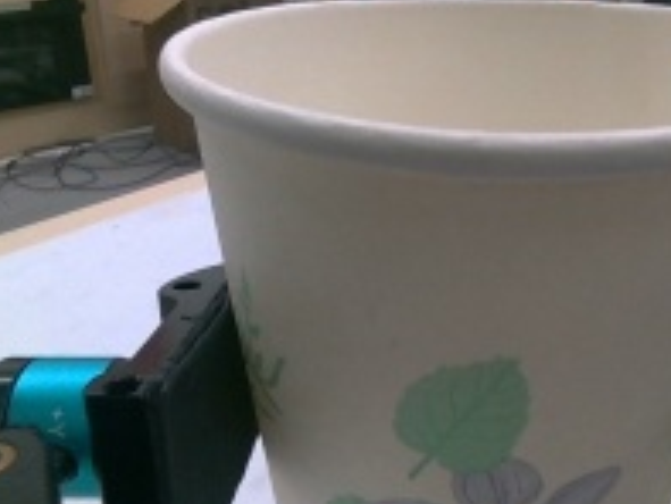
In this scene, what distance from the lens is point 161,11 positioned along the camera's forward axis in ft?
8.164

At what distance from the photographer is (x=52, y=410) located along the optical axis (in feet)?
0.268

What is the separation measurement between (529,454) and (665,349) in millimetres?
17

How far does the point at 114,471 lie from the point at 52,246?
0.394 meters

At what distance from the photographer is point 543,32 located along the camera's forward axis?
0.106m

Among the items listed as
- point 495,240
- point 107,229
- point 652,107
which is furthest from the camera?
point 107,229

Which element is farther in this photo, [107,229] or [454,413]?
[107,229]

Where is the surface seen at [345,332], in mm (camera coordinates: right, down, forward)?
(1, 7, 69)

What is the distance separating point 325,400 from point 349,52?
0.053 meters

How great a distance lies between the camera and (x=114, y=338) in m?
0.350

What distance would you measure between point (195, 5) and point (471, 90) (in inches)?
101.08

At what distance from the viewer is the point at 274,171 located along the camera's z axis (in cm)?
6.5

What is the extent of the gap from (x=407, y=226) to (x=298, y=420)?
30 millimetres

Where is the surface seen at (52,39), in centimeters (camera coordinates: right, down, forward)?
(-95.7, -72.3, 269.1)

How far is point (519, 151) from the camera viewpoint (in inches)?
2.16

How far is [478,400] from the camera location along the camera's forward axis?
6.7 centimetres

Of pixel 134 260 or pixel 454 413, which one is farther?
pixel 134 260

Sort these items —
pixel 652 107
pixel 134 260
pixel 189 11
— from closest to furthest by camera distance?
pixel 652 107, pixel 134 260, pixel 189 11

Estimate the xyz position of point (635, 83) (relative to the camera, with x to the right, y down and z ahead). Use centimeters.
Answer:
(4.1, -2.3, 10.0)

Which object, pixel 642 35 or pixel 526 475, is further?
pixel 642 35

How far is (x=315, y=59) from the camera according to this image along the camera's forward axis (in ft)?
0.340

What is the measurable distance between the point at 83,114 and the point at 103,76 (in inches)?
6.12

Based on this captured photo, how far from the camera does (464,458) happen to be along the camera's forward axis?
71 millimetres
